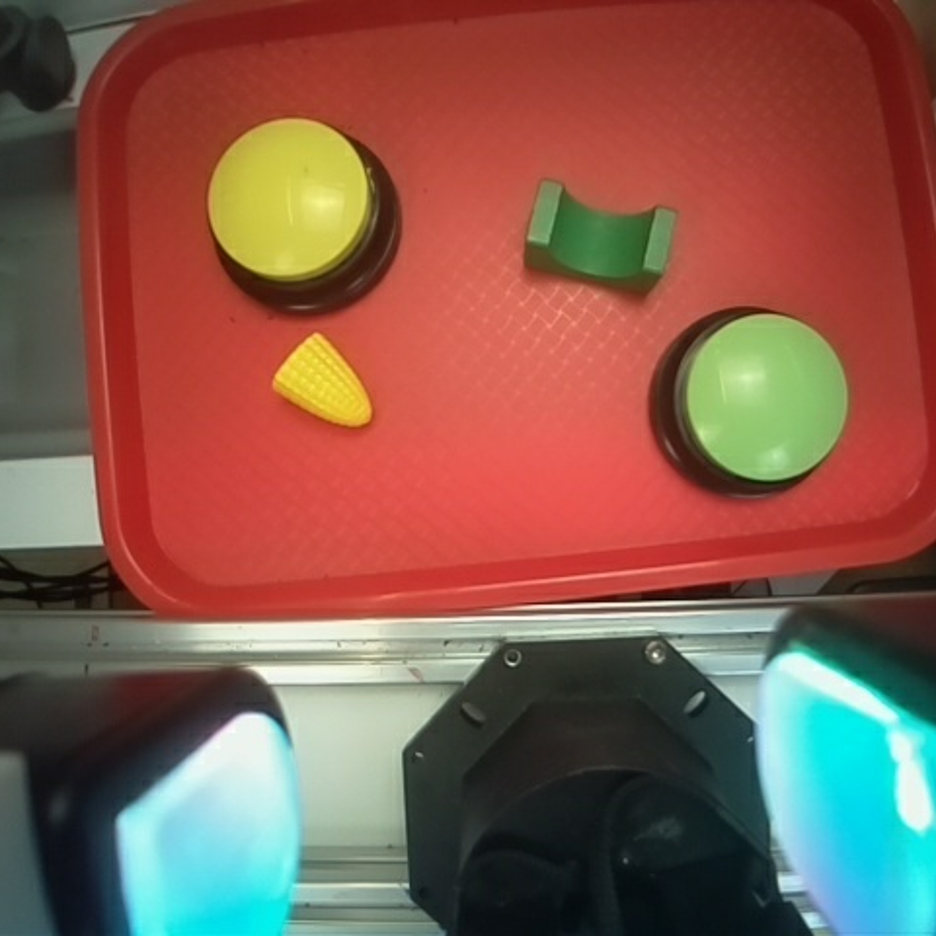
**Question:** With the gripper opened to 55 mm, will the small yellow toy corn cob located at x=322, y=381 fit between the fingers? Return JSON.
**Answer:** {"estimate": true}

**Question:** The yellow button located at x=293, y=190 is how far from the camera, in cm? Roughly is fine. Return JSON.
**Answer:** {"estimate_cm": 25}

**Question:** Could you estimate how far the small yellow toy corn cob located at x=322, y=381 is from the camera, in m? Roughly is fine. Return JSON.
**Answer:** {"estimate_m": 0.27}

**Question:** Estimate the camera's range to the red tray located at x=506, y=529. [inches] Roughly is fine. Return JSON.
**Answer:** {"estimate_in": 11}

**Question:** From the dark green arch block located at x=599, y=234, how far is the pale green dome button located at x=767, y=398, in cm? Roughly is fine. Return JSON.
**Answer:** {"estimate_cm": 10}

